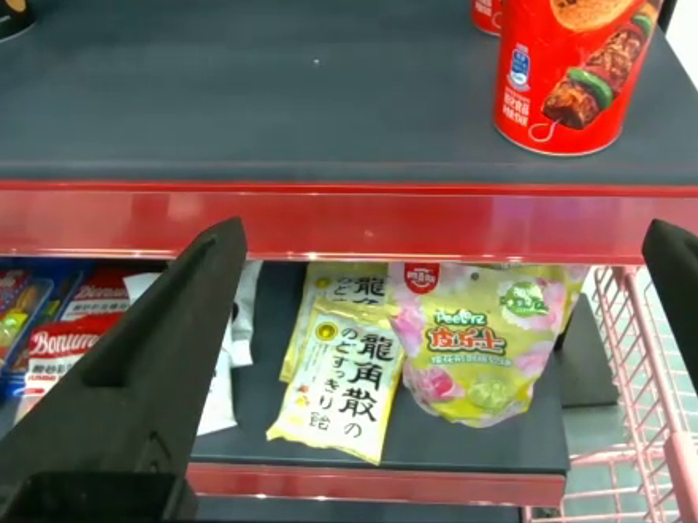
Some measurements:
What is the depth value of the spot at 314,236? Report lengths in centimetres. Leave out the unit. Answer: 26.4
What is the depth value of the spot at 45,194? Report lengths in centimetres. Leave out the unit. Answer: 27.6
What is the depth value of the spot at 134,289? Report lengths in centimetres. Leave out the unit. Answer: 69.6
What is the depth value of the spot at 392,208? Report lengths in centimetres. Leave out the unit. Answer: 25.0
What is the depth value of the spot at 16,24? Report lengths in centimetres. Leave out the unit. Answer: 39.0
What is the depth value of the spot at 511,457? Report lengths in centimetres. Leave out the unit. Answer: 55.9
